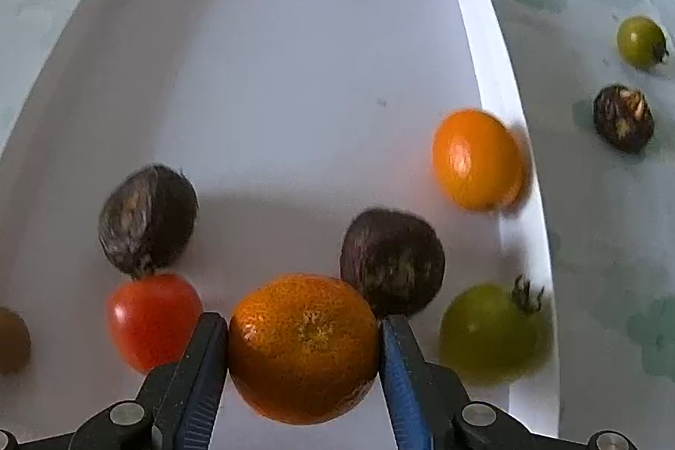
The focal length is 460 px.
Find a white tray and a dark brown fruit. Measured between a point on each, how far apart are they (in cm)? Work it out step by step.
White tray: at (291, 67), depth: about 21.7 cm
Dark brown fruit: at (392, 254), depth: about 14.6 cm
Gap in the image plane: about 8.9 cm
Depth gap = 21.7 - 14.6 = 7.1 cm
Straight-line distance = sqrt(gap in the image plane^2 + depth gap^2) = sqrt(8.9^2 + 7.1^2) = 11.4 cm
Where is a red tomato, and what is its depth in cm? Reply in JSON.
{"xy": [154, 312], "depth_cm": 13.2}
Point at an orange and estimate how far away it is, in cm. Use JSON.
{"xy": [304, 353], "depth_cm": 10.5}
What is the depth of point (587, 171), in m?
0.201
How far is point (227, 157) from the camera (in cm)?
19.2
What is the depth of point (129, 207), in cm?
14.8
